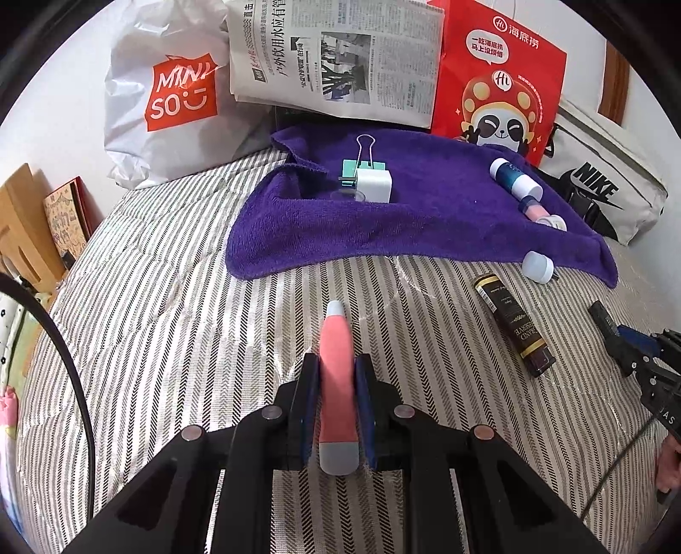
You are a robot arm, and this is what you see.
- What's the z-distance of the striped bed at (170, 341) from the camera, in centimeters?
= 13.1
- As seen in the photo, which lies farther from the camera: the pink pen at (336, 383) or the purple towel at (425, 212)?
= purple towel
